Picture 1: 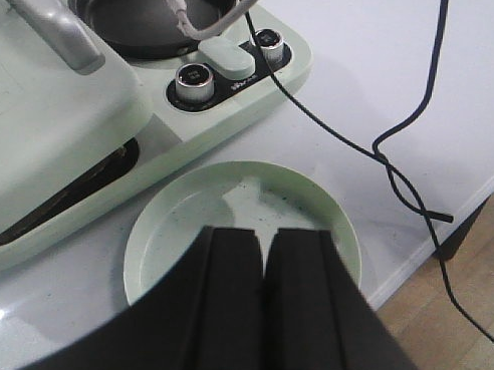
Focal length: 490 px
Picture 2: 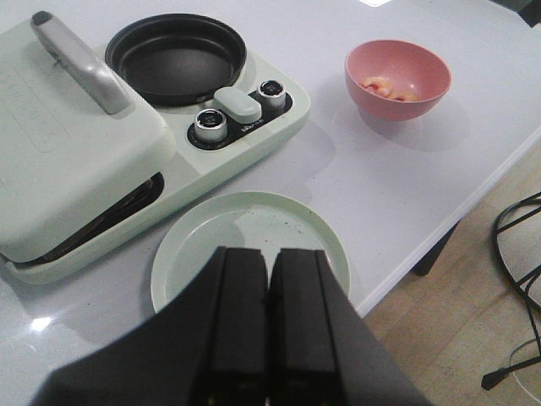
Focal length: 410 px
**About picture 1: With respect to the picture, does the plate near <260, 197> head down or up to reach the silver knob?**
up

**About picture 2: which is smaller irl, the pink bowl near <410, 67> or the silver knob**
the silver knob

